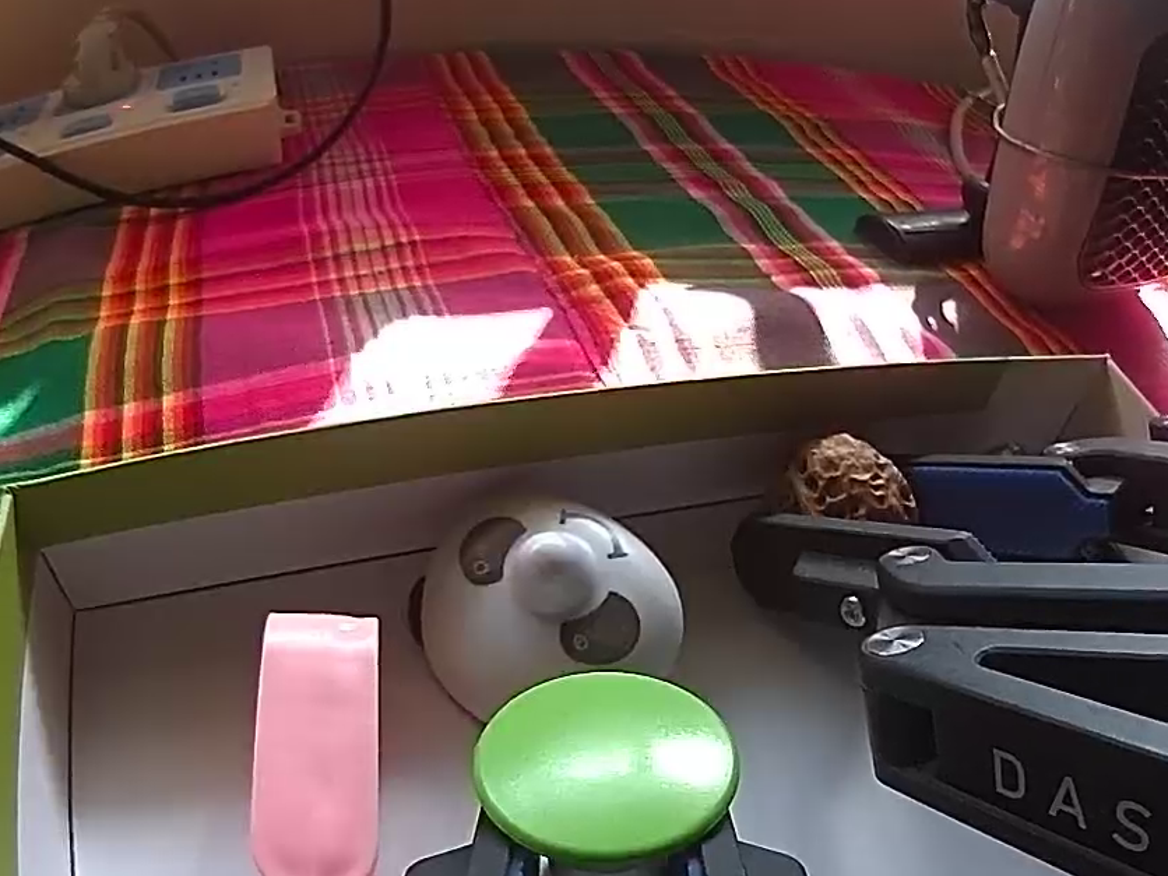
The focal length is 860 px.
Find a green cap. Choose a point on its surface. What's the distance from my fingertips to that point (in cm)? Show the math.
Where the fingertips would meet: at (596, 788), depth ~ 13.1 cm
Green cap: at (594, 771), depth ~ 10.3 cm
Forward = object depth - fingertip depth = 10.3 - 13.1 = -2.8 cm
Right of the fingertips ~ 0.0 cm
Down from the fingertips ~ -0.9 cm
Total distance = sqrt(forward**2 + right**2 + down**2) = sqrt((-2.8)**2 + 0.0**2 + (-0.9)**2) = 2.9 cm
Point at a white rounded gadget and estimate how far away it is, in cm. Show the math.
Location: (539, 588)
Edges: (419, 628), (664, 568)
Span in pixels = sqrt((664 - 419)**2 + (628 - 568)**2) = 252 px
Actual span ~ 4.2 cm
Distance from the camera = focal length * actual span / span in pixels = 860 * 4.2 / 252 = 14.3 cm
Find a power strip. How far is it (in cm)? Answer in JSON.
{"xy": [206, 115], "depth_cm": 23.9}
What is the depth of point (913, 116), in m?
0.379
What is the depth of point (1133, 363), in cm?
25.6
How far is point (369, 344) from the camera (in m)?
0.201
